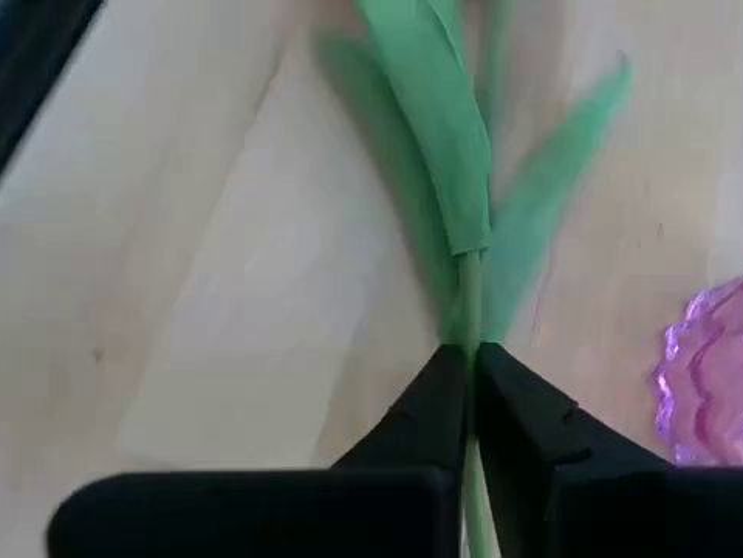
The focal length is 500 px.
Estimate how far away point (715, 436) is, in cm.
11.4
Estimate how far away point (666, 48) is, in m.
0.15
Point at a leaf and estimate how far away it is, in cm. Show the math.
Pixel: (530, 211)
Edge pixels: (514, 179), (565, 205)
Span in pixels = sqrt((565 - 514)^2 + (205 - 179)^2) = 57 px
Actual span: about 1.5 cm
Distance from the camera = focal length * actual span / span in pixels = 500 * 1.5 / 57 = 13.2 cm
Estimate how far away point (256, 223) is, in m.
0.12
